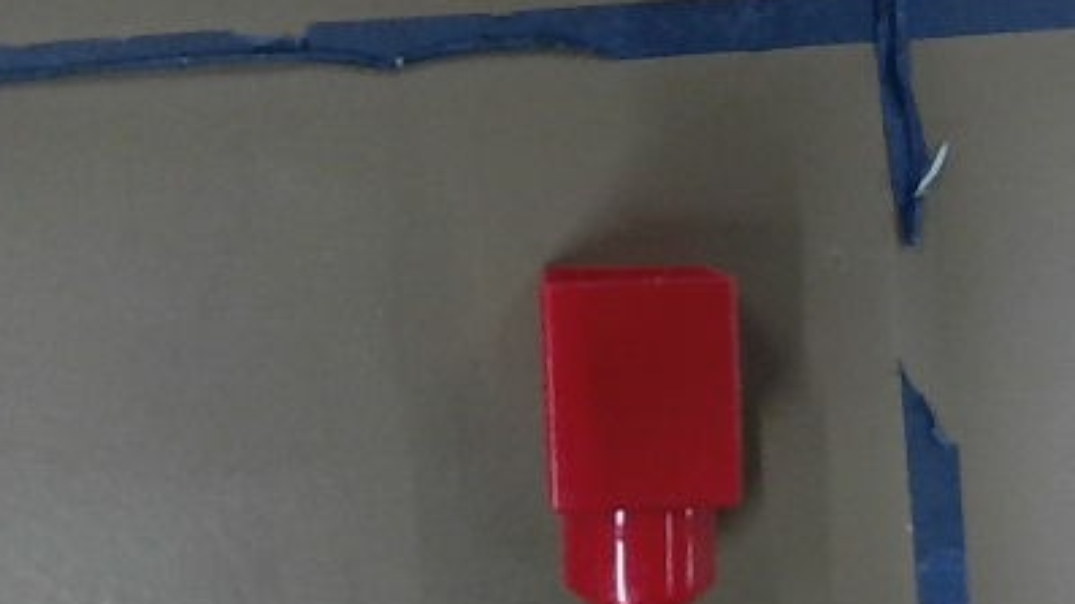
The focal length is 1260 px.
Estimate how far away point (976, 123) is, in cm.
23.7
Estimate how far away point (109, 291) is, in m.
0.221
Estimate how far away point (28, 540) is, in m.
0.222
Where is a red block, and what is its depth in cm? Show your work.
Pixel: (643, 345)
Edges: (547, 444), (739, 437)
Size in pixels = √((739 - 547)² + (444 - 437)²) = 192 px
Physical size ≈ 3.1 cm
Depth = focal length × physical size / size in pixels = 1260 × 3.1 / 192 = 20.3 cm
